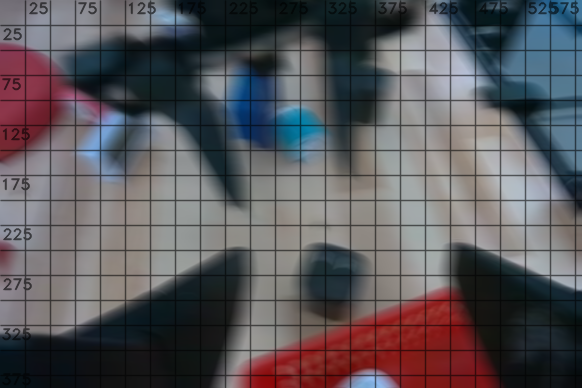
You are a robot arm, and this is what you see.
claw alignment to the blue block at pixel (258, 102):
left by 0.062 metres; up by 0.031 metres
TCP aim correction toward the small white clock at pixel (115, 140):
left by 0.166 metres; up by 0.006 metres
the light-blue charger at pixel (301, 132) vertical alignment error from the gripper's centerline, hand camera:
up by 0.011 metres
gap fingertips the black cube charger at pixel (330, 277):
0.088 metres
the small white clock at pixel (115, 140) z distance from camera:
0.262 metres
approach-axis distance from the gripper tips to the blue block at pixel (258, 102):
0.192 metres
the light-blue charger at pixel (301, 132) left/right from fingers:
left by 0.027 metres
